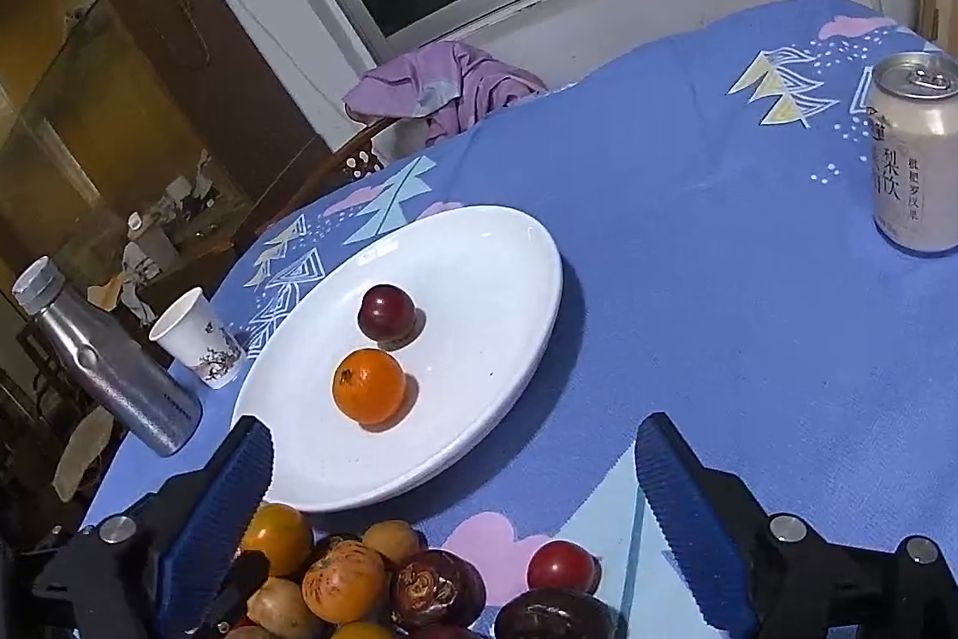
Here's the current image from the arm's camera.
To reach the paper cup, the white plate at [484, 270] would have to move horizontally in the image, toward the left.
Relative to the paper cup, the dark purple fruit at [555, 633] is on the right in the image.
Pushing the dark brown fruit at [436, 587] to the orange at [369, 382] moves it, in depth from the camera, farther
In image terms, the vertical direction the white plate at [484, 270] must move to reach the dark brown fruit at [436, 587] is down.
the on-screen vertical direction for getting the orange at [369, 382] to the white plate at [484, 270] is up
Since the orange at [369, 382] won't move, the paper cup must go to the right in the image to meet it.
